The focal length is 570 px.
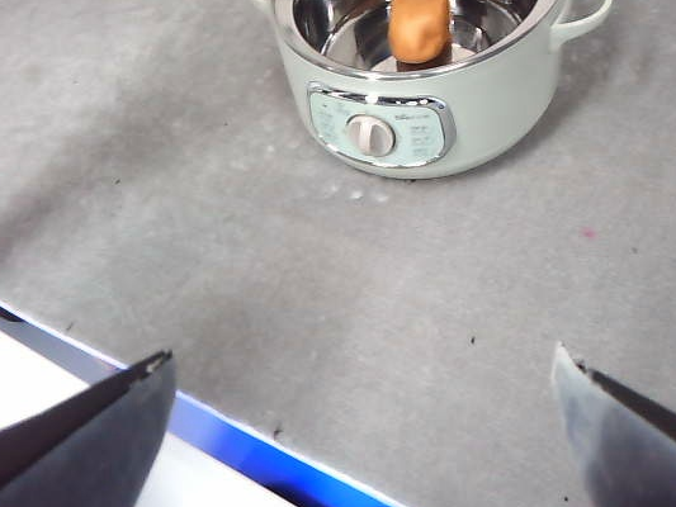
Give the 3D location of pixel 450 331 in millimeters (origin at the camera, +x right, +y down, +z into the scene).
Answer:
(88, 61, 441)

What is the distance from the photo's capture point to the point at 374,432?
16.29 inches

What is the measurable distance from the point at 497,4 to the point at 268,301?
1.129 feet

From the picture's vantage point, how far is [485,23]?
544 mm

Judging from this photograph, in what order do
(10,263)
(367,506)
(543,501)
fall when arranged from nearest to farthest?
(543,501) → (367,506) → (10,263)

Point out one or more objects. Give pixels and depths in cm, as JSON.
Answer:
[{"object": "potato", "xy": [421, 15], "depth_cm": 47.9}]

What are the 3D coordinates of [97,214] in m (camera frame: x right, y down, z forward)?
(-0.234, -0.038, 0.576)

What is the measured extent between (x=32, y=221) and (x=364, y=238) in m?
0.337

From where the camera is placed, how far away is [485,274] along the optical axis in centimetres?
45.9

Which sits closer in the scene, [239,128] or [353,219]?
[353,219]

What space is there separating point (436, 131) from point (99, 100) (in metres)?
0.417

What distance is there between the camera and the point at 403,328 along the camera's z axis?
0.450m

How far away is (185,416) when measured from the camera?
45.5cm

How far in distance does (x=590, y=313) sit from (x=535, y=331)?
0.142 ft

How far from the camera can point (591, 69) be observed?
542 mm

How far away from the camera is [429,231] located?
49.1 cm

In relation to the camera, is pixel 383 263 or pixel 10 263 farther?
pixel 10 263

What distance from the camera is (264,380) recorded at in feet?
1.487
